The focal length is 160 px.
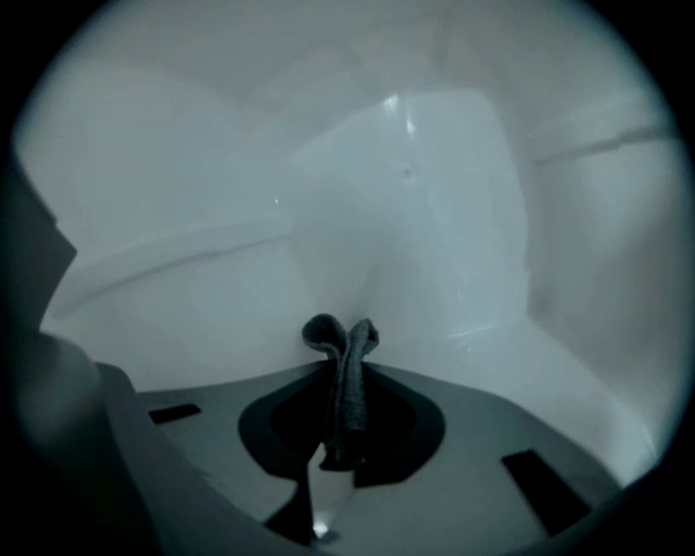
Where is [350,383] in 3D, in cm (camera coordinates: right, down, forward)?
(0.1, 6.2, 8.4)

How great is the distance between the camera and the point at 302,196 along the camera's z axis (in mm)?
115

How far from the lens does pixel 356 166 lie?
0.10m

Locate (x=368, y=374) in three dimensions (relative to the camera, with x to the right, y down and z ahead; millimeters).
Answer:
(11, 55, 84)

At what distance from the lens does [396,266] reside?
0.12m

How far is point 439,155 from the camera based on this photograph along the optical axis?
88mm

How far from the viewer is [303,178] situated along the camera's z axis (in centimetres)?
11.1

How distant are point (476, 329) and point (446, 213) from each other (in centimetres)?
9.9

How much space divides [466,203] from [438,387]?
0.373ft

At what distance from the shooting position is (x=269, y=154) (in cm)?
10.4

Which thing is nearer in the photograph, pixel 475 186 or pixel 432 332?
pixel 475 186

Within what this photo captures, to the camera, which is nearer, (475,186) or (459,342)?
(475,186)

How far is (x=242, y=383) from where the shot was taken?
6.2cm

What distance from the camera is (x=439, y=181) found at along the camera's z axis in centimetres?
9.3

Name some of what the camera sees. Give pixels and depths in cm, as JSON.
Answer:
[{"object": "dark cloth", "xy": [345, 386], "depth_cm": 8.3}, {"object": "white back wall", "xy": [413, 217], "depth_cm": 10.5}]

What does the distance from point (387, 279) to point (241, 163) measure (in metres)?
0.15

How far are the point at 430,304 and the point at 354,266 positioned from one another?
67 mm
